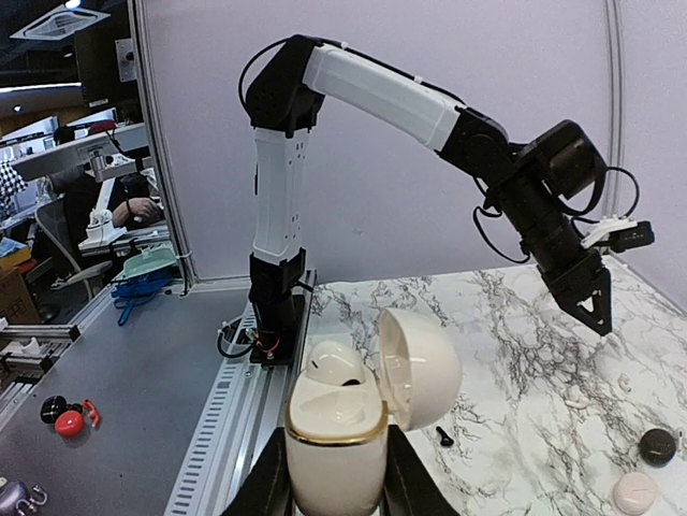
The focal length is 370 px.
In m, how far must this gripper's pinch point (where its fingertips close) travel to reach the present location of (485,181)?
0.322

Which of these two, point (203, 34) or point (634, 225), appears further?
point (203, 34)

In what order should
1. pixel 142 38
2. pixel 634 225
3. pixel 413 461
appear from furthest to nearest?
1. pixel 142 38
2. pixel 634 225
3. pixel 413 461

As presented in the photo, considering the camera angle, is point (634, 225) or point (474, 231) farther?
point (474, 231)

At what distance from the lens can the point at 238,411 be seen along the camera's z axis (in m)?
0.453

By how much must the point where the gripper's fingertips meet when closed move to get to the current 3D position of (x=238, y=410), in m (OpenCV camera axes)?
(-0.128, 0.156, 0.362)

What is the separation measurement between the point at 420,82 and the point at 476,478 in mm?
425

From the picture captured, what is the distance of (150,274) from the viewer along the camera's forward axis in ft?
2.694

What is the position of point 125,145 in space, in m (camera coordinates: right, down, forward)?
(-0.521, -0.273, 0.796)

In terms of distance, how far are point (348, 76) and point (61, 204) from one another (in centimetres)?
179.7

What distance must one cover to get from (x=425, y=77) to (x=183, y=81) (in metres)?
0.488

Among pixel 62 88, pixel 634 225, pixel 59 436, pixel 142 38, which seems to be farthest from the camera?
pixel 62 88

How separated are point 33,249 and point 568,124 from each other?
3.667m

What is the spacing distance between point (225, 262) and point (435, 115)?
605mm

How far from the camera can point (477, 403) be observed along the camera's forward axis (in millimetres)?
416

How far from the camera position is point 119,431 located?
1.363 feet

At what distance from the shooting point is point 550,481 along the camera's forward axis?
29.0 centimetres

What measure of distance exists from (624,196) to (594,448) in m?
0.644

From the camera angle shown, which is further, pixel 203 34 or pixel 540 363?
pixel 203 34

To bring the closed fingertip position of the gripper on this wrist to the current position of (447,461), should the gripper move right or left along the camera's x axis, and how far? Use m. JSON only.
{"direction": "right", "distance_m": 0.122}

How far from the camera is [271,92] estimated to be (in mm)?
402

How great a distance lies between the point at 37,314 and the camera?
6.839ft

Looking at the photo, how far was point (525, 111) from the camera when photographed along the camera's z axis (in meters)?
0.666

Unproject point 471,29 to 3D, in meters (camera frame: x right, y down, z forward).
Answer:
(0.274, -0.446, 0.605)

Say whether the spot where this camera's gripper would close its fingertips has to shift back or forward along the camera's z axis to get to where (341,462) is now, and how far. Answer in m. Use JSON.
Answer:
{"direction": "back", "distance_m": 0.026}

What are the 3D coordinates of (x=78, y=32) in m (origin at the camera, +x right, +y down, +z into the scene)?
(-0.625, -0.544, 0.642)

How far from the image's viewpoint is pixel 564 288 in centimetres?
32.5
